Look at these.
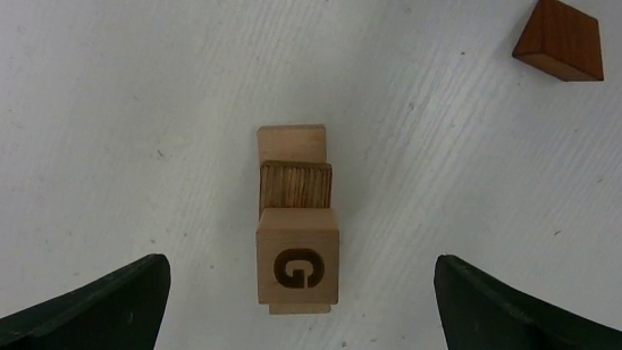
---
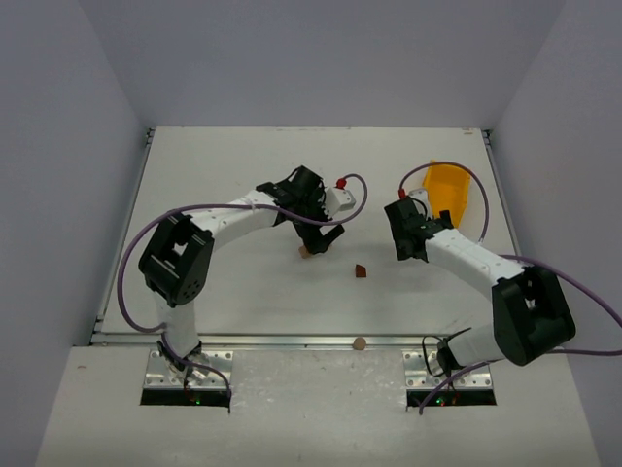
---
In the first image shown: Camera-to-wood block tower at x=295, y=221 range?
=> 0.166m
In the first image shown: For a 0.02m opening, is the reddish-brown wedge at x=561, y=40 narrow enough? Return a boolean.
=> false
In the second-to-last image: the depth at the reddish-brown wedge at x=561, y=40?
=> 0.189m
